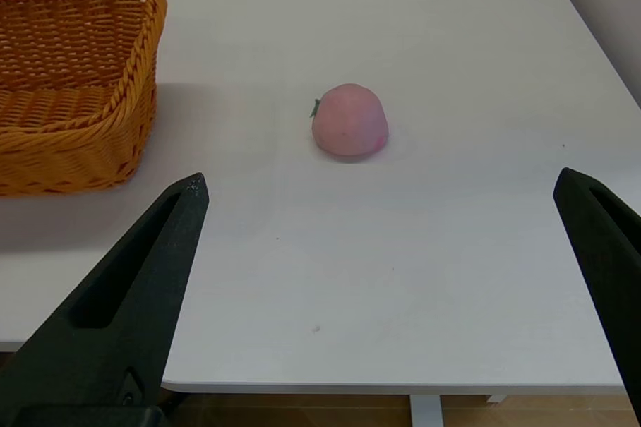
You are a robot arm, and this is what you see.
How wide is the peach from the gripper's point of view in inches? Answer: 2.7
Where along the depth axis is the peach, counting from the camera in inches? Answer: 15.3
